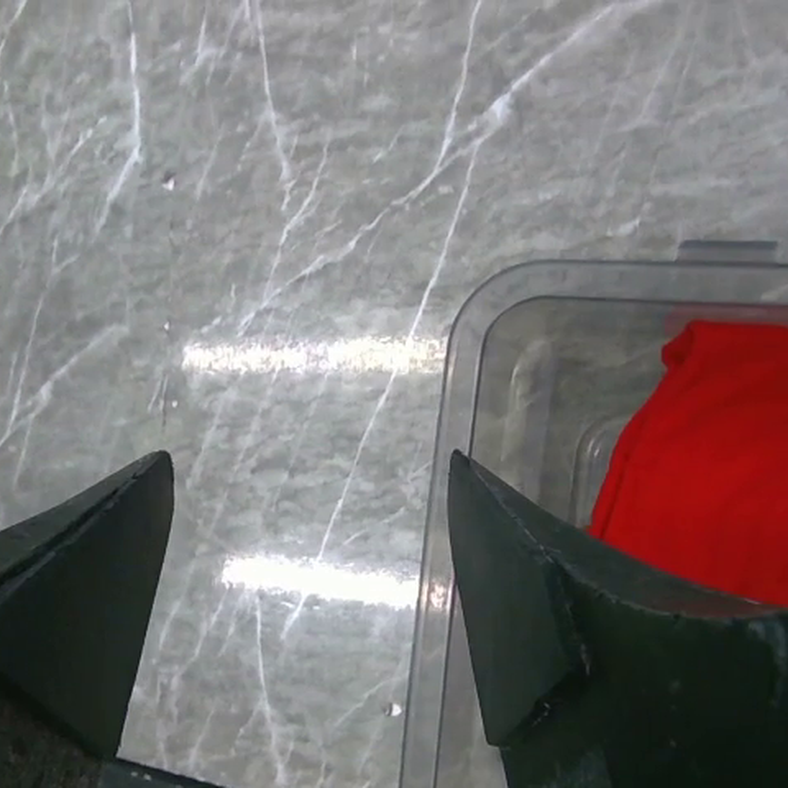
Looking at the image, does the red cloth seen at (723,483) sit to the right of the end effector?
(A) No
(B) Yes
B
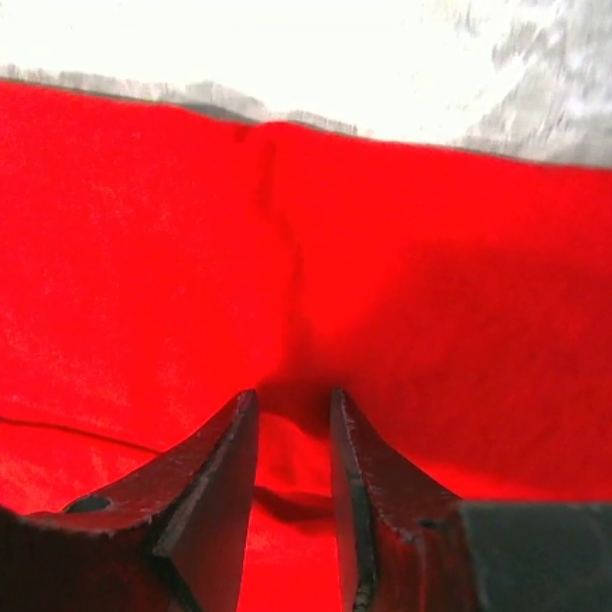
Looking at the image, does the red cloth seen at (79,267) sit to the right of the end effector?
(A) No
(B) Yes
A
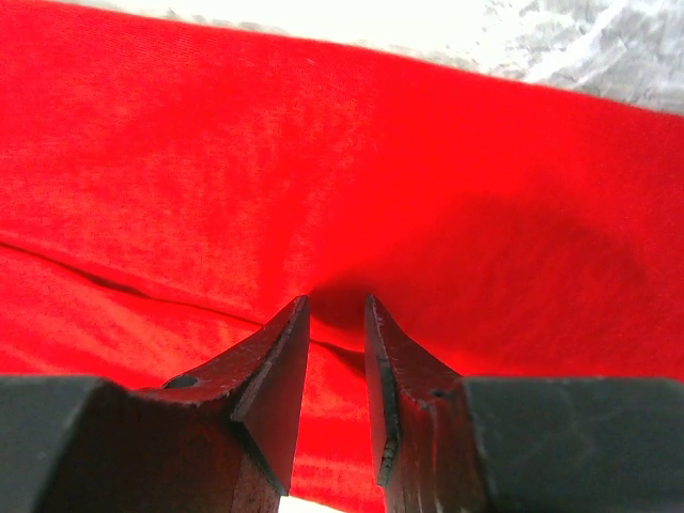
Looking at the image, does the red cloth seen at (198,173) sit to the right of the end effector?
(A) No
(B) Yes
A
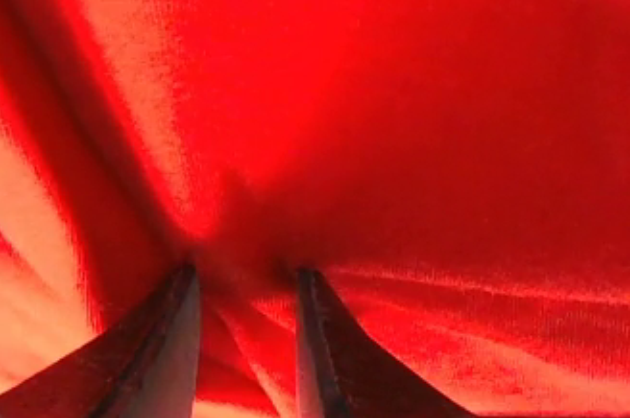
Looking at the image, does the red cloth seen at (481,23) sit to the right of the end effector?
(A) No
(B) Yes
B
